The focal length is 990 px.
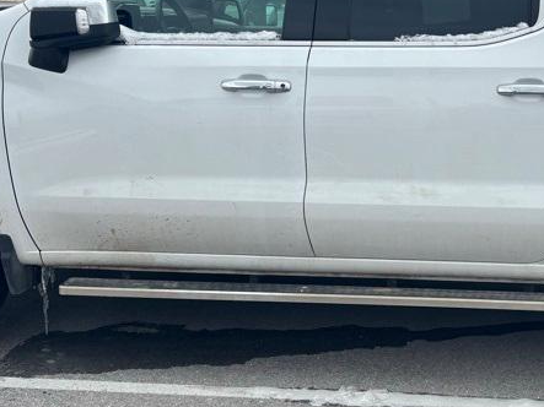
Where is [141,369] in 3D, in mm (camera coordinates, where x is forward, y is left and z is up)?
(4726, 591, -767)

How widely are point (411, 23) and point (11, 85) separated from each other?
1710 millimetres

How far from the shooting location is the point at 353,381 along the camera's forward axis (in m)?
4.48

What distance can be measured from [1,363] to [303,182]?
5.80 ft

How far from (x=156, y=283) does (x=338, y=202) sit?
919 millimetres

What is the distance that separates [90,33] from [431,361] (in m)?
2.15

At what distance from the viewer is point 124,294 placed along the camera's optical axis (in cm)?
446

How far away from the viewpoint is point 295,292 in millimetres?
4295

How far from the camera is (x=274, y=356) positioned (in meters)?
4.82

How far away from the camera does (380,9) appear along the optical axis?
4.12 metres

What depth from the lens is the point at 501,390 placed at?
4336 mm

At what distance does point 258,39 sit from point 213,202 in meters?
0.71

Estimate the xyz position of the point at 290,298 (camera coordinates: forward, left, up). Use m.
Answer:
(4.24, -0.08, -0.40)

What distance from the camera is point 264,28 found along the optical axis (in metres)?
4.23

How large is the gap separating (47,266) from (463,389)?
6.36 ft

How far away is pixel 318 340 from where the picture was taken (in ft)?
16.4

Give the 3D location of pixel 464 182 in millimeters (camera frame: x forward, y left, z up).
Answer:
(3994, -786, 88)

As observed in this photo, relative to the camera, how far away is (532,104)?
12.7 ft
